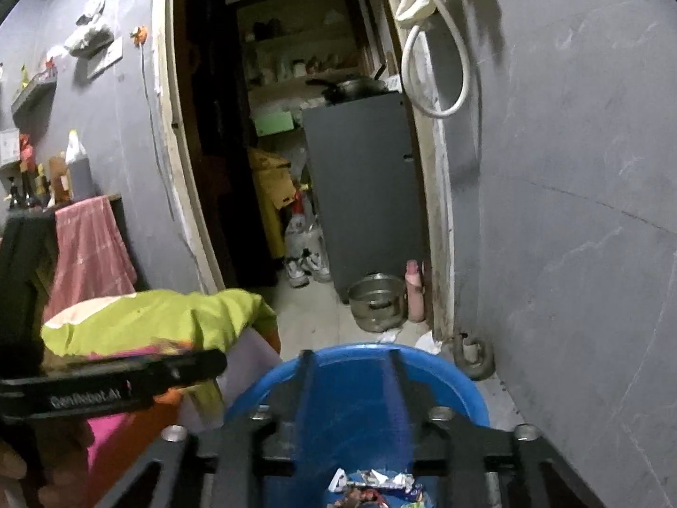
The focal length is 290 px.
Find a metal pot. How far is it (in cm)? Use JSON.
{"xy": [378, 295], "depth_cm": 109.9}
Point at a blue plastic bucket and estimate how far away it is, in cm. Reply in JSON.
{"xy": [352, 425], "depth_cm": 40.7}
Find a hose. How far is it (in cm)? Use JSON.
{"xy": [407, 72], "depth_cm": 49.4}
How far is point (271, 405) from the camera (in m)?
0.085
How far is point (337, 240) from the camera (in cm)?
115.8
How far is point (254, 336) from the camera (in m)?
0.353
